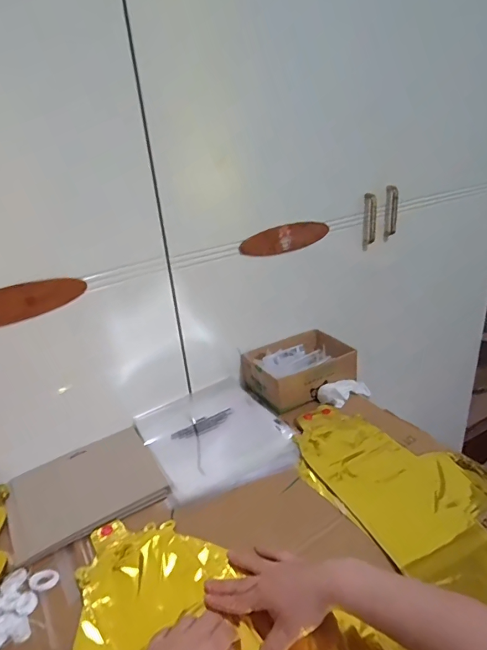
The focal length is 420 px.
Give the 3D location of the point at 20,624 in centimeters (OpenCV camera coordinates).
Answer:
(-23.8, 31.9, 44.7)

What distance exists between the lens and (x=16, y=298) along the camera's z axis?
1.852ft

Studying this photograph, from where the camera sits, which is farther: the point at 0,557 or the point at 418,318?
the point at 418,318

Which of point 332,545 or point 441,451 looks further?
point 441,451

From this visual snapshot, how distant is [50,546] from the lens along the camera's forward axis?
0.53 m

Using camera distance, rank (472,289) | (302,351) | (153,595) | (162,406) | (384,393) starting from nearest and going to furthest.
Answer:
(153,595) → (162,406) → (302,351) → (472,289) → (384,393)

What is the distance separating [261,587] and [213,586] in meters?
0.07

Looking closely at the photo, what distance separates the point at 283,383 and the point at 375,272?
774 mm

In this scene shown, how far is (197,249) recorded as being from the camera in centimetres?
71.8

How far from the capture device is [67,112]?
0.66 metres

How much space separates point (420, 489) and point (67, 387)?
550 mm

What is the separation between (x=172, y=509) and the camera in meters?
0.58

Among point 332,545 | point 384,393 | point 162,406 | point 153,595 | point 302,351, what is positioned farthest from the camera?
point 384,393

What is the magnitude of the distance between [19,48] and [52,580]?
0.73 meters

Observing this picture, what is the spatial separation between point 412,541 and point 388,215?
0.67 m

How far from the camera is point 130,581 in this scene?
1.599 ft

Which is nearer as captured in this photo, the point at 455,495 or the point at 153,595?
the point at 153,595

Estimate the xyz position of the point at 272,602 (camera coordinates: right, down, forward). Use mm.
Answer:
(29, 281, 424)

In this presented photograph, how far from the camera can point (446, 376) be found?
1.50 meters

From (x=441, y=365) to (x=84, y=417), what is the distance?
4.078 ft

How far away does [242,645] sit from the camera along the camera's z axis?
420mm

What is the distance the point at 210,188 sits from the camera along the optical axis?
688mm

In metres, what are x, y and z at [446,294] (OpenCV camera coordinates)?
(0.612, -0.091, 1.264)
